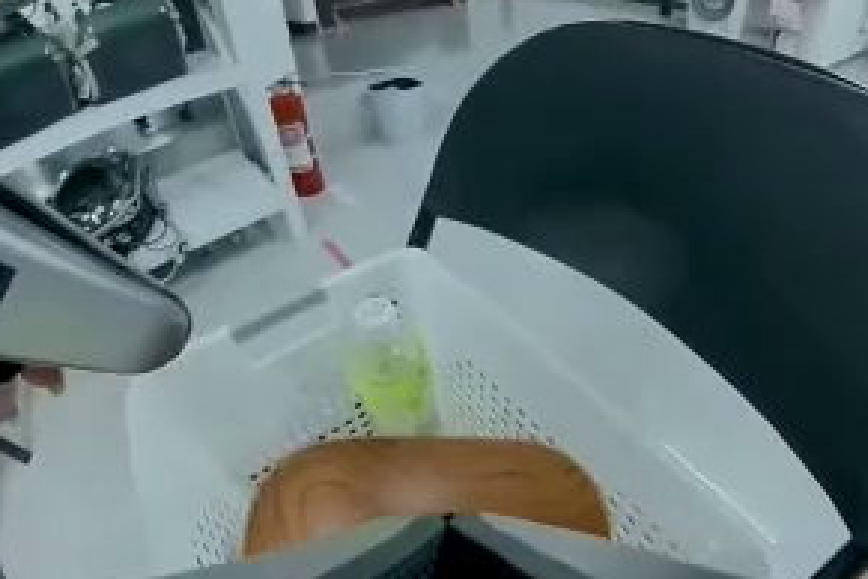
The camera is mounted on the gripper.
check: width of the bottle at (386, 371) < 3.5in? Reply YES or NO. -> YES
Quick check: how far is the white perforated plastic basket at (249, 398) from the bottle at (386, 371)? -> Measured in 3D, the distance from the white perforated plastic basket at (249, 398) to the bottle at (386, 371) is 5.1in.
